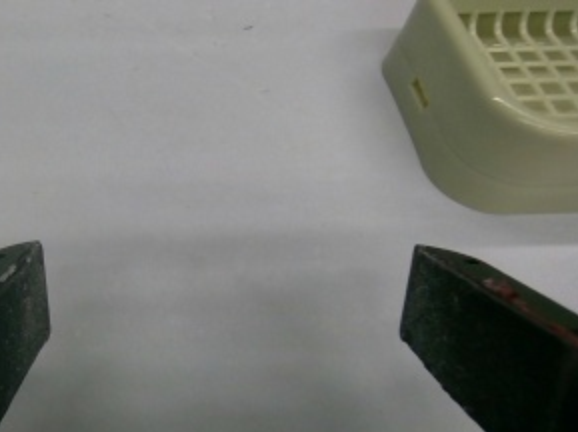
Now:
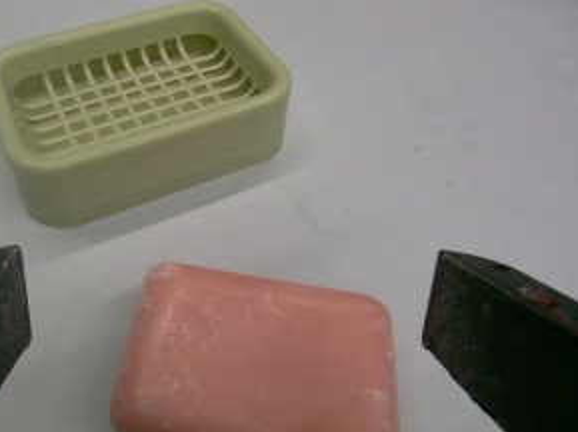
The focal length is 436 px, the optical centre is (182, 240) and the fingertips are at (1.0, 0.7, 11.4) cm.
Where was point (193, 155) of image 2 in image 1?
out of view
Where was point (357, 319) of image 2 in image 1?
out of view
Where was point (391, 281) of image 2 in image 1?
out of view
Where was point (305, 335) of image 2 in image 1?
out of view
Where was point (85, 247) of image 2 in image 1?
[512, 243]
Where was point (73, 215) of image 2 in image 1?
[509, 199]
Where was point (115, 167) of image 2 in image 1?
out of view
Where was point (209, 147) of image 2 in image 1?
out of view
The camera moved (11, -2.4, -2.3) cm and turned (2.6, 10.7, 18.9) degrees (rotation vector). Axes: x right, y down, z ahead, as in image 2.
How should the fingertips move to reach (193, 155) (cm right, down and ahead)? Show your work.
In image 1: out of view, so can't triangulate
Estimated depth ≈ 17.6 cm
Right of the camera = (x - centre x) * depth / focal length = (193 - 182) * 17.6 / 436 = 0.4 cm
Down from the camera = (y - centre y) * depth / focal length = (155 - 240) * 17.6 / 436 = -3.4 cm
Offset = (right, down, depth) - fingertips = (0.4, -3.4, 17.6) - (1.0, 0.7, 11.4) = (-0.6, -4.1, 6.2) cm
Would closing now pinch that exact spot? no
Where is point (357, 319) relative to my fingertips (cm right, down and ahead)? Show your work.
In image 1: out of view, so can't triangulate
Estimated depth ≈ 12.4 cm
Right of the camera = (x - centre x) * depth / focal length = (357 - 182) * 12.4 / 436 = 5.0 cm
Down from the camera = (y - centre y) * depth / focal length = (319 - 240) * 12.4 / 436 = 2.2 cm
Offset = (right, down, depth) - fingertips = (5.0, 2.2, 12.4) - (1.0, 0.7, 11.4) = (4.0, 1.5, 1.0) cm
Would closing now pinch that exact spot? maybe
